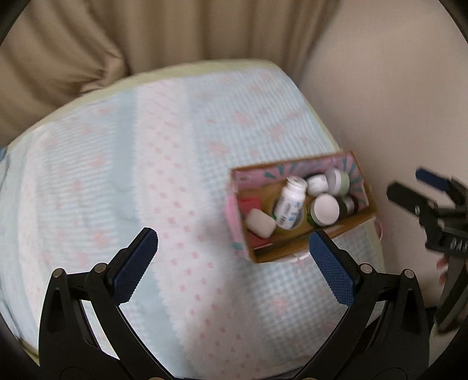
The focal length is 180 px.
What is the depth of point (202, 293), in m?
0.31
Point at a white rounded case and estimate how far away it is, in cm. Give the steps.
Pixel: (261, 224)
Opposite edges: (246, 214), (273, 232)
Span in pixels = √((273 - 246)² + (232 - 214)²) = 32 px
True span ≈ 6.0 cm
Depth = focal length · true span / span in pixels = 180 · 6.0 / 32 = 33.8 cm
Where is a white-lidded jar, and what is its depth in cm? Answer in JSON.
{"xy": [324, 209], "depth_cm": 34.4}
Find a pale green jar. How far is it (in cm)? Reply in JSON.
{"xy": [339, 181], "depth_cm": 36.3}
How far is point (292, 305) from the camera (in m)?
0.30
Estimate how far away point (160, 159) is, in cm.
41.3
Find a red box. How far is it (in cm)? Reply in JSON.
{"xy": [250, 203], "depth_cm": 34.8}
